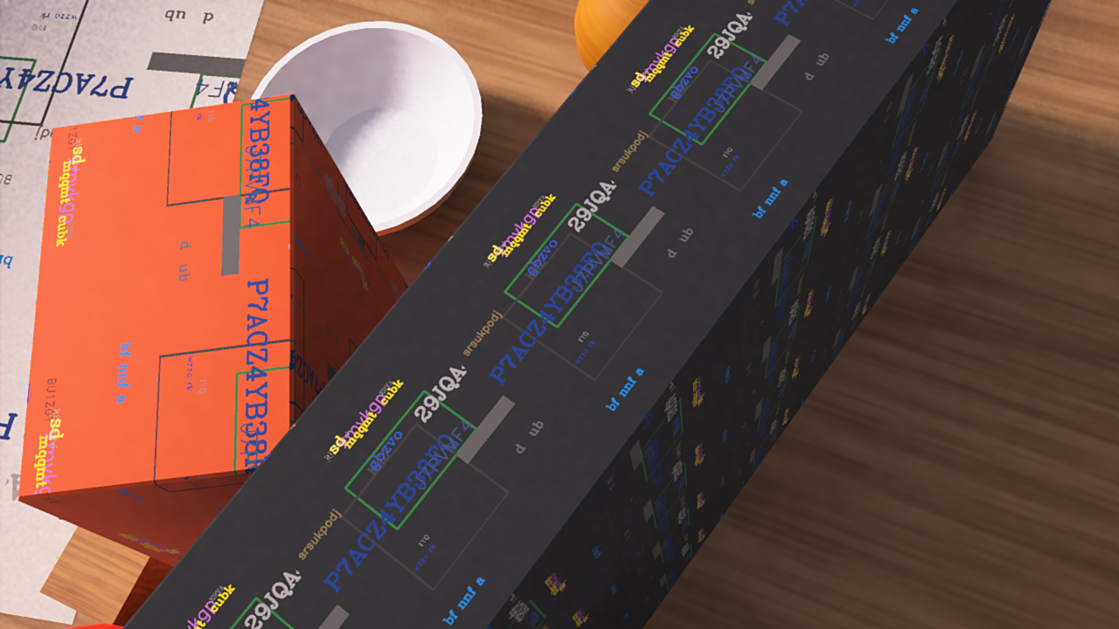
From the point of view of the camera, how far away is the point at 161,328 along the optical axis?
10.73 inches

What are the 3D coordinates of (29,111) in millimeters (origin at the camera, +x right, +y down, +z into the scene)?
(-230, -88, 511)

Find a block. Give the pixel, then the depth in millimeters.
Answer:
(103, 578), 397 millimeters

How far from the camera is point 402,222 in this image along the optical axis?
0.433m

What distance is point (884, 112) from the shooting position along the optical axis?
250 millimetres

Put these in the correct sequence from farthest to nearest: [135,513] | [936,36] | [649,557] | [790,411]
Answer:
[790,411] > [649,557] > [135,513] > [936,36]

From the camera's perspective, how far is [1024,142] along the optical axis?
45.0 cm

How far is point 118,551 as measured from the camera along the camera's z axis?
1.311 ft

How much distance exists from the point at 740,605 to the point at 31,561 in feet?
0.848

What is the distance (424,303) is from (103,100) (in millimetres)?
329

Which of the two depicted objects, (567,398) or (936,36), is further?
(936,36)

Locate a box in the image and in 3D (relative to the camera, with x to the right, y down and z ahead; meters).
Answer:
(188, 312), at (-0.086, -0.001, 0.273)

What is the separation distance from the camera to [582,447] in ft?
0.738

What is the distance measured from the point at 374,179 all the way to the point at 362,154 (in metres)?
0.013

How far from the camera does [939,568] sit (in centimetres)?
39.5

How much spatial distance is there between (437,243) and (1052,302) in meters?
0.230

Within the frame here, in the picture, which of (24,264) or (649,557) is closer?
(649,557)

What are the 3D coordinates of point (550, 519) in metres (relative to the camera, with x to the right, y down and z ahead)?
(-0.002, 0.038, 0.220)

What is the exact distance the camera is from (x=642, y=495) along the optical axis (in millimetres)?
265
